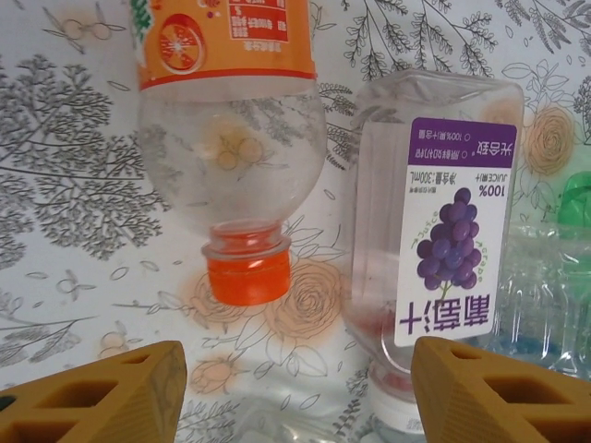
Would panning the wrist camera slightly right bring the grape-juice bottle at (434, 231) nearer the image centre?
=> yes
From the camera's perspective, if the gripper moves sideways to knock the grape-juice bottle at (434, 231) aside, is the gripper side farthest from the grape-juice bottle at (434, 231) its right or left?
=> left
